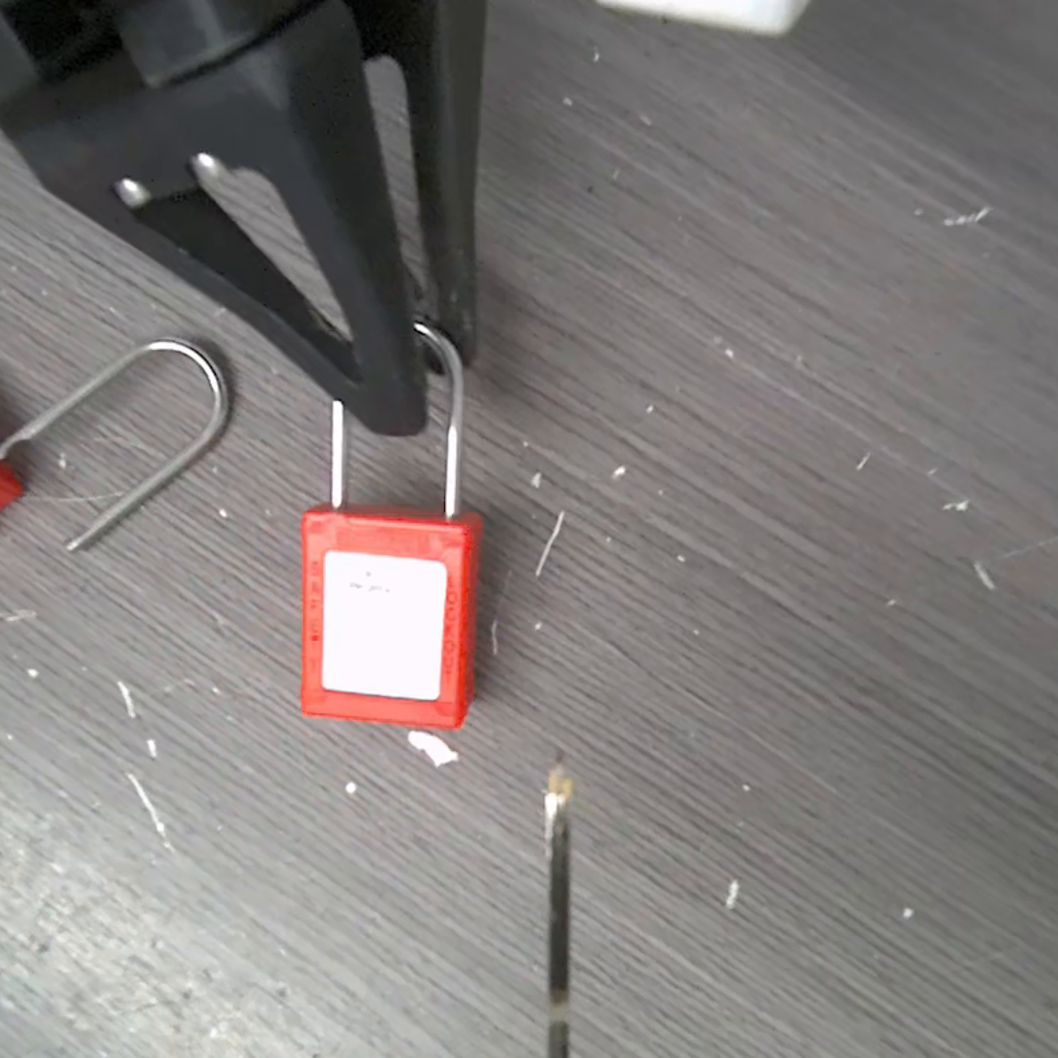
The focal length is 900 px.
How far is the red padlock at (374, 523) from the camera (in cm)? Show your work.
Actual size ≈ 4.1 cm
Opposite edges: (303, 519), (481, 529)
Size in pixels = √((481 - 303)² + (529 - 519)²) = 178 px
Distance from the camera = focal length · actual size / size in pixels = 900 · 4.1 / 178 = 20.7 cm
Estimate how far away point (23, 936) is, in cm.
22.6
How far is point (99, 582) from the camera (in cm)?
23.5
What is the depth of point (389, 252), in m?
0.162
